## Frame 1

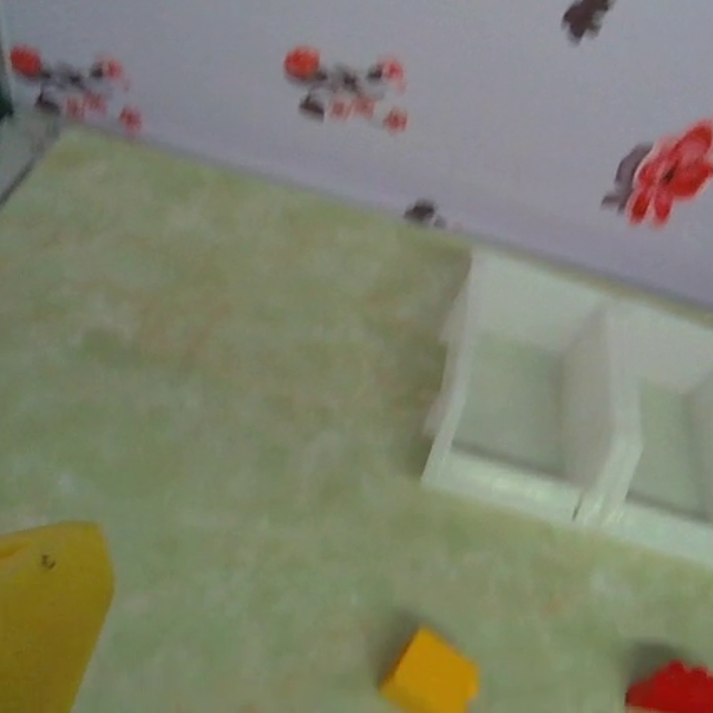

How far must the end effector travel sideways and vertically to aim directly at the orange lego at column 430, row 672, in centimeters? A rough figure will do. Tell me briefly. Just 0 cm to the left and 27 cm down.
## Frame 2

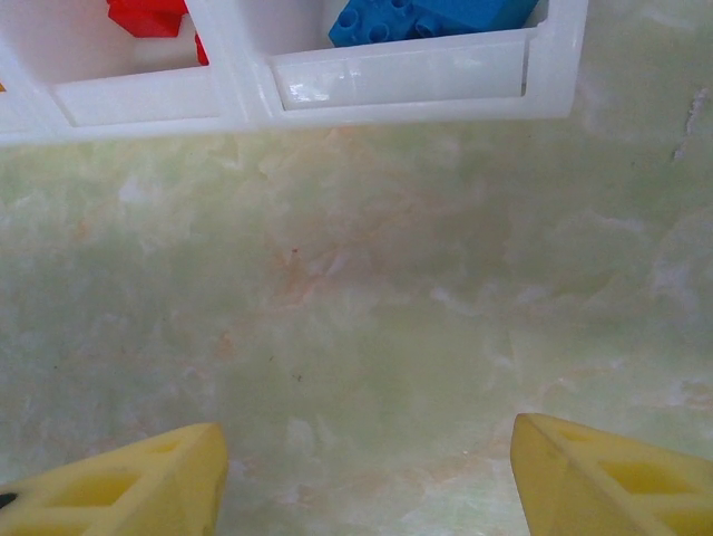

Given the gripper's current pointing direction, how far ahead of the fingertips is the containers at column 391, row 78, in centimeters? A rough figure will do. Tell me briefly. Approx. 10 cm.
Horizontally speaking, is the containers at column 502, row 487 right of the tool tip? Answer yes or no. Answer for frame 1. Yes.
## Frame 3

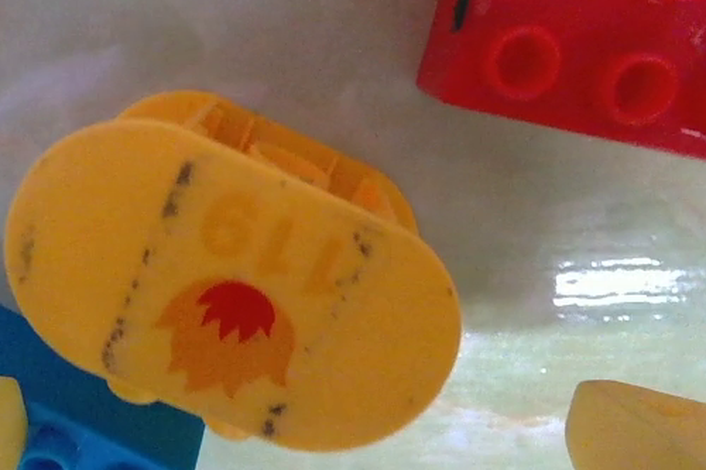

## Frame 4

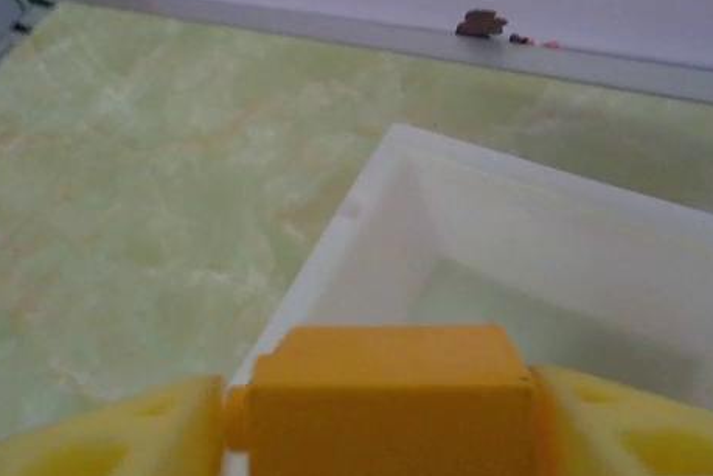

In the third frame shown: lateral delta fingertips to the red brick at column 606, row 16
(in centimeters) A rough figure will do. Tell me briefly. Probably 4 cm to the right.
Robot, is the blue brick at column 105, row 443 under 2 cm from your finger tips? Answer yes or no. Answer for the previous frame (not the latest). No.
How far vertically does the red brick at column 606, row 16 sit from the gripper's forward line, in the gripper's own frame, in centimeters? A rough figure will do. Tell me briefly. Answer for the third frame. Around 6 cm up, I think.
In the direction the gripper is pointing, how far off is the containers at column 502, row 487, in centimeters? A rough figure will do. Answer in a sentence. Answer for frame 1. It's 25 cm.
